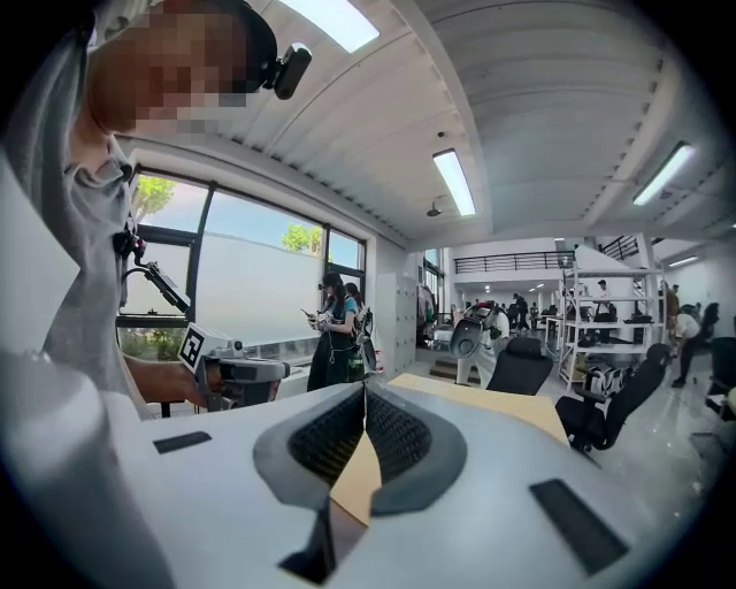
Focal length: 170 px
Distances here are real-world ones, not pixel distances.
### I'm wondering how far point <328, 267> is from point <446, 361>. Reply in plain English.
My estimate is 9.3 feet.

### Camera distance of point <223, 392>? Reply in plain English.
It's roughly 0.7 feet from the lens.

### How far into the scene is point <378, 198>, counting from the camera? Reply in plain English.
About 7.9 feet.

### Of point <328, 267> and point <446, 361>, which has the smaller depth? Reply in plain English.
That would be point <328, 267>.

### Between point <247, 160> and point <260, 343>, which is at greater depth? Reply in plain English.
point <260, 343>

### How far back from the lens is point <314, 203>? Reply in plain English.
I'd estimate 6.8 feet.

